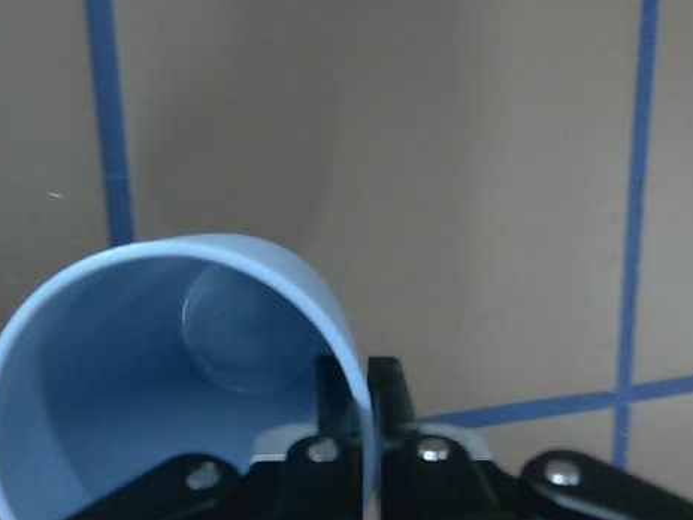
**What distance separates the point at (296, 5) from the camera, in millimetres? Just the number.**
265

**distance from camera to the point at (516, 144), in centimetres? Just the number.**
29.5

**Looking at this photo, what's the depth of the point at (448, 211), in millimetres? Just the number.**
295

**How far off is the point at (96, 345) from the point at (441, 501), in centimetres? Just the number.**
11.9

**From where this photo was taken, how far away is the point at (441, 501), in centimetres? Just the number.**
10.2

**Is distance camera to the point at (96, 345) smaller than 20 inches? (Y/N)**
Y

